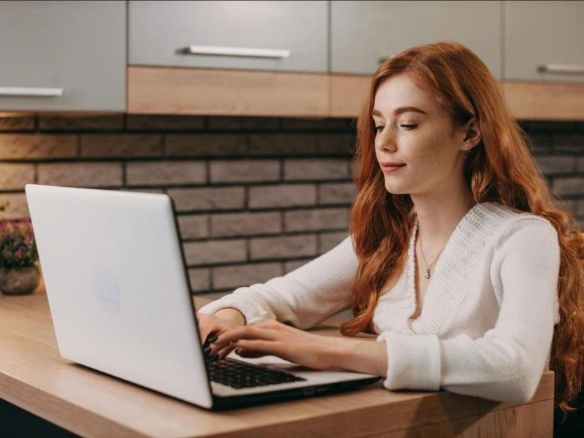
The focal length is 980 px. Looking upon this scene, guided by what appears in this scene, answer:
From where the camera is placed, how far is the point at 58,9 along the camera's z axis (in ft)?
7.14

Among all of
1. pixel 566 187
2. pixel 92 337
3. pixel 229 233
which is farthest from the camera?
pixel 566 187

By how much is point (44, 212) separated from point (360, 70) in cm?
125

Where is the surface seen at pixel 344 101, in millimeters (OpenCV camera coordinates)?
(136, -303, 2531)

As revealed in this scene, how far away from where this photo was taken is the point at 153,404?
129 centimetres

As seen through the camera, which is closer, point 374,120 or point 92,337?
point 92,337

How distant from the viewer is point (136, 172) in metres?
2.76

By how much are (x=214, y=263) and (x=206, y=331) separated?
4.12 feet

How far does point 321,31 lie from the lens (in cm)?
248

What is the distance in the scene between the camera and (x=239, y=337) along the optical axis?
4.61 feet

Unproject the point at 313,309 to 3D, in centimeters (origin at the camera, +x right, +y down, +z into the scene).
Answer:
(4, 17, 188)

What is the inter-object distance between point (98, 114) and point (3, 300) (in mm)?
487

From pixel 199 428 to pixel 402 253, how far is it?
720 mm

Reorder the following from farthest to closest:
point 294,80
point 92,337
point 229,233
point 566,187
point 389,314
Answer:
point 566,187
point 229,233
point 294,80
point 389,314
point 92,337

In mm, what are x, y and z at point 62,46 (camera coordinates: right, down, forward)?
(-508, -382, 2186)

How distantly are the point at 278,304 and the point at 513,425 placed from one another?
1.79 ft

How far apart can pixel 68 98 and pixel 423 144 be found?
94 centimetres

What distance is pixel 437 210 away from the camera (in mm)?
1707

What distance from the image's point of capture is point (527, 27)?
2.75 meters

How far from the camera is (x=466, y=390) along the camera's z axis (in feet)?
4.43

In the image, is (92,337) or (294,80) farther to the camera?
(294,80)

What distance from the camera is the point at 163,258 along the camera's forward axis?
1.22 meters

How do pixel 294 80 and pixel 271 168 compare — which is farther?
pixel 271 168
